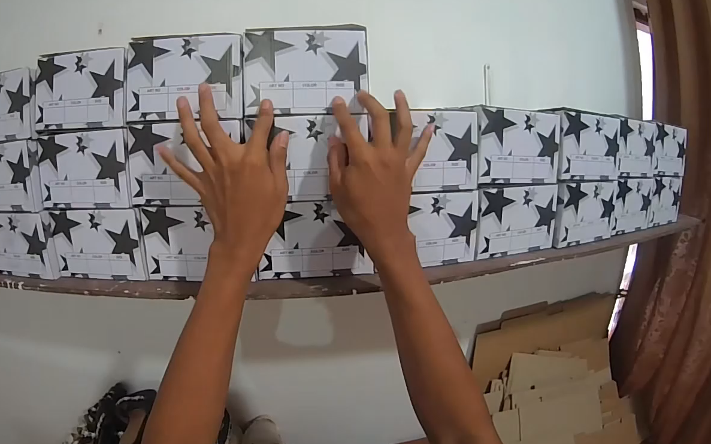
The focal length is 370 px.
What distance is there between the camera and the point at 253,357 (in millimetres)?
790

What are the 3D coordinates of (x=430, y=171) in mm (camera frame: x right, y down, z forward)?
(94, -61, 453)

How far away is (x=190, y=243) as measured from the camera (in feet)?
1.401

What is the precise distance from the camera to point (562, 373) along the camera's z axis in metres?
0.828

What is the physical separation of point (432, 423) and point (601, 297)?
0.900 m

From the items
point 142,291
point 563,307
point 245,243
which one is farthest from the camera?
point 563,307

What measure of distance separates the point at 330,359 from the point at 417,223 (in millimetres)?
506

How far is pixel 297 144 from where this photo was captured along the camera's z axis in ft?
1.355

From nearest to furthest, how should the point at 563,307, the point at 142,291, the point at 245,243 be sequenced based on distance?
the point at 245,243, the point at 142,291, the point at 563,307

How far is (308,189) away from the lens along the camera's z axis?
431 mm

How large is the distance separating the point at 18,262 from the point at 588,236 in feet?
2.907

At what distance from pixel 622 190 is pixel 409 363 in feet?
1.583

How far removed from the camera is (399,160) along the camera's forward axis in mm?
376

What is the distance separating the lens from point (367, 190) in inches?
14.33

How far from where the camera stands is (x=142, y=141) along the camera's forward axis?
37.9cm

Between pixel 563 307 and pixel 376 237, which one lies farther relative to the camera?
pixel 563 307

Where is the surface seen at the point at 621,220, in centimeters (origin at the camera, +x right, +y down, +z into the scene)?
(48.5, 1.7, 54.1)

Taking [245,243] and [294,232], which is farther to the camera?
[294,232]

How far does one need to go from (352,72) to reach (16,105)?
451 mm

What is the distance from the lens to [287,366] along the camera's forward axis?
0.814m

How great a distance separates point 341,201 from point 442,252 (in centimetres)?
18.3

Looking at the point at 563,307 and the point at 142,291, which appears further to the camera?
the point at 563,307

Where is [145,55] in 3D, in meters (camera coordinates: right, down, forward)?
(-0.242, -0.193, 0.350)
